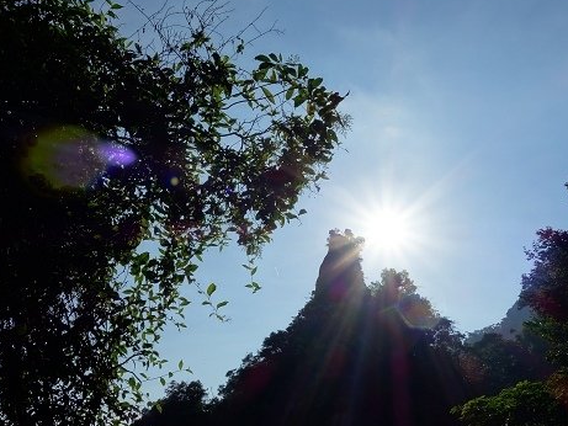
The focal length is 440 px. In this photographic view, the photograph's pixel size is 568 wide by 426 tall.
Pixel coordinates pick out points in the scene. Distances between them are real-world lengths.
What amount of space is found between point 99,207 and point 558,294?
26.5m

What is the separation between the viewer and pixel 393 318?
45.2m

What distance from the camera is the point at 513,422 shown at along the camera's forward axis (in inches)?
843

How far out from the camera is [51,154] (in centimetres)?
748

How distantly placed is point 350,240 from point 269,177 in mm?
54024

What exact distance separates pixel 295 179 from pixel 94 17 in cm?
488

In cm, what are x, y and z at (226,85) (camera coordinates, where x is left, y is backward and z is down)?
(105, -789, -230)

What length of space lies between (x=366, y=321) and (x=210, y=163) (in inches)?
1537

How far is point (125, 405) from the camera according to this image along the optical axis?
8.45 m

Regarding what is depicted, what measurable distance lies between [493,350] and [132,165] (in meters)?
66.9

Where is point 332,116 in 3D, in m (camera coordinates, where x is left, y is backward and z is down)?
(-0.83, -7.65, -1.69)

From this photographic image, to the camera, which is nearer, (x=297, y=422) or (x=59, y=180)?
(x=59, y=180)

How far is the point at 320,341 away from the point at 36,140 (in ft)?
124

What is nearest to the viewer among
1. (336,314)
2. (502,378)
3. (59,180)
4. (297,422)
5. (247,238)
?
(59,180)

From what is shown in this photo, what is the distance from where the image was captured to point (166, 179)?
8.35 metres

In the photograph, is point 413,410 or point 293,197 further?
point 413,410

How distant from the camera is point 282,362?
41.4 metres

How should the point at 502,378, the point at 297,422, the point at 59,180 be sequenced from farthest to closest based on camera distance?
the point at 502,378 → the point at 297,422 → the point at 59,180

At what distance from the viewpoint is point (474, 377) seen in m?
51.7

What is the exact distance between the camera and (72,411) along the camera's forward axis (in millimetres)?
7580

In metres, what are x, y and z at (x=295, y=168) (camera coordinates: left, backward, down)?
(-0.21, -8.44, -0.87)

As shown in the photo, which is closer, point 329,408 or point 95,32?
point 95,32

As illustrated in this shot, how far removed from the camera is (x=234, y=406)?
133 feet
